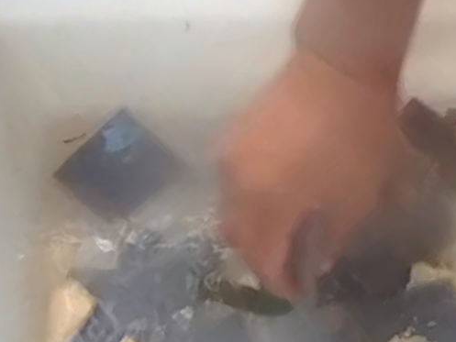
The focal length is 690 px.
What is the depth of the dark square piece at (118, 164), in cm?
42.5
